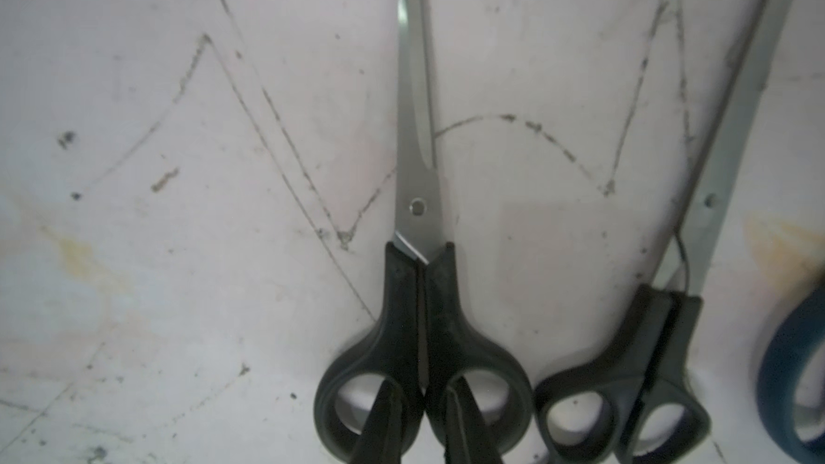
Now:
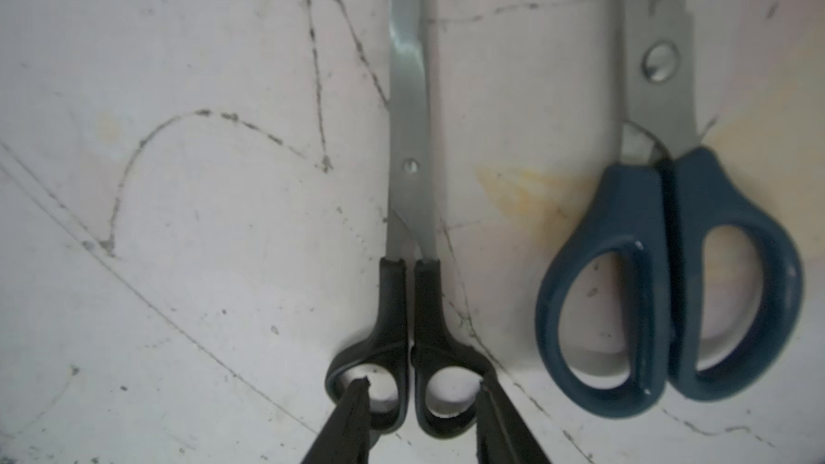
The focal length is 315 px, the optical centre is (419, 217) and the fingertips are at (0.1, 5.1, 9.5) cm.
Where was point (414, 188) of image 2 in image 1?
[705, 225]
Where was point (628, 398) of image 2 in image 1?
out of view
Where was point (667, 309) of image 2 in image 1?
out of view
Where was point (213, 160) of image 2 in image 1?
[498, 165]
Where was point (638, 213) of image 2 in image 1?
out of view
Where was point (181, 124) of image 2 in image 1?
[480, 124]
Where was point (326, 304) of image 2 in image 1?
[554, 327]
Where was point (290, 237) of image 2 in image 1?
[546, 255]
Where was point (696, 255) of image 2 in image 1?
out of view
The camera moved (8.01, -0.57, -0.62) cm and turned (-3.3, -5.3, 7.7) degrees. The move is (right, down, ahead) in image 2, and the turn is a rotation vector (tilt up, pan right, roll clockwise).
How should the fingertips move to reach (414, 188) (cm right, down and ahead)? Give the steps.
Match in image 1: (705, 225)
Lens distortion: small
With the camera's turn undone = (705, 225) rotated by (3.3, 5.3, -7.7) degrees = (761, 162)
Parallax in x = 761 − 414 = 347 px
Pixels from centre = 761 − 419 = 342 px
Depth = (focal length × move right − pixels from centre × move ahead) ÷ parallax = (315 × 8.01 − 342 × (-0.62)) ÷ 347 = (2523.15 − (-212.04)) ÷ 347 = 2735.19 ÷ 347 = 7.9 cm
Right of the camera = (x − centre x) × depth ÷ focal length = (414 − 419) × 7.9 ÷ 315 = -0.1 cm
Down from the camera = (y − centre y) × depth ÷ focal length = (188 − 217) × 7.9 ÷ 315 = -0.7 cm
Offset = (right, down, depth) − fingertips = (-0.1, -0.7, 7.9) − (0.1, 5.1, 9.5) = (-0.2, -5.8, -1.6) cm
Would closing now pinch that exact spot? no
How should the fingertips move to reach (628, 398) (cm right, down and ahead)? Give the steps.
Match in image 1: out of view, so can't triangulate
Estimated depth ≈ 9.3 cm
Right of the camera ≈ 6.2 cm
Down from the camera ≈ 5.0 cm
Offset = (right, down, depth) − fingertips = (6.2, 5.0, 9.3) − (0.1, 5.1, 9.5) = (6.1, -0.1, -0.2) cm
Would closing now pinch that exact spot? no
